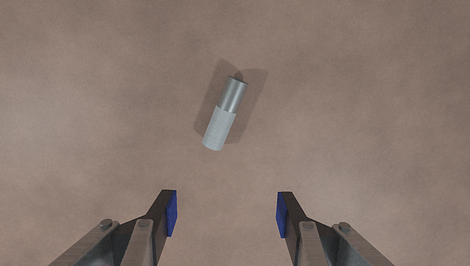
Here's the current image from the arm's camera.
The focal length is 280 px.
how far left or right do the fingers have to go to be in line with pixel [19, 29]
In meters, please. left by 0.187 m
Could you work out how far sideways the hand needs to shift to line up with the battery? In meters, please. left by 0.003 m
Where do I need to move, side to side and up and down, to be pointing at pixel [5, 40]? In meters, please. left by 0.203 m / up by 0.087 m
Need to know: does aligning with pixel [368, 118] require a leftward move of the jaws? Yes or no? no
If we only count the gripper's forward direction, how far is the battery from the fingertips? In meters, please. 0.119 m
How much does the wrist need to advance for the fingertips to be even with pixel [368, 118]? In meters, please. 0.140 m
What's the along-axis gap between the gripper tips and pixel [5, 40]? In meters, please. 0.139 m
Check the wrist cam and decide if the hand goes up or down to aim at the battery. up
